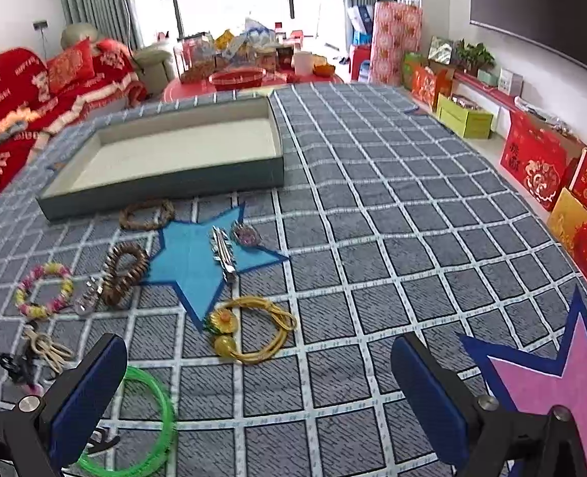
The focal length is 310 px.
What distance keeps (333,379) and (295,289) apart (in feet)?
0.24

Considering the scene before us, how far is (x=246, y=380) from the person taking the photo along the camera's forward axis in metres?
0.17

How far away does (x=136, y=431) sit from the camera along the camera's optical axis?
0.14m

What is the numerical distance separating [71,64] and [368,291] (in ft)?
8.08

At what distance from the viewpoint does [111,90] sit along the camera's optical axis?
1621mm

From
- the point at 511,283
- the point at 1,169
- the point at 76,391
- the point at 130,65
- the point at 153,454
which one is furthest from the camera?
the point at 130,65

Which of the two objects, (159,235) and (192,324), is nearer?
(192,324)

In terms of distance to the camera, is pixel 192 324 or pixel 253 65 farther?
pixel 253 65

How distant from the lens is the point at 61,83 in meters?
1.57

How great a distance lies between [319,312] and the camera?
0.671 ft

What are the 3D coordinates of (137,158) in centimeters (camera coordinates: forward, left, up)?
(38.1, 21.0, 11.2)

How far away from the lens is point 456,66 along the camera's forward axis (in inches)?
78.55

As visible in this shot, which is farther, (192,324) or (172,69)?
(172,69)

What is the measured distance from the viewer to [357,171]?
0.34 meters

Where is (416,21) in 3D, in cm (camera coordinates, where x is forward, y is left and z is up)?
(199.2, -107.6, 178.1)

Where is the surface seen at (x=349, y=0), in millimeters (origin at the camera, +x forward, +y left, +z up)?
(2634, -689, 2556)

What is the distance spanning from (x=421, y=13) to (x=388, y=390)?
2.80m

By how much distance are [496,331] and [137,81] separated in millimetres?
2596

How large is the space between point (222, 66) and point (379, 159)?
4.043ft

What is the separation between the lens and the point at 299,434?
14.5cm

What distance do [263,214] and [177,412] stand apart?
18.3 centimetres

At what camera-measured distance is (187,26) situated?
3.79m

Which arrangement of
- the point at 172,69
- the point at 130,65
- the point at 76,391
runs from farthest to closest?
the point at 172,69
the point at 130,65
the point at 76,391
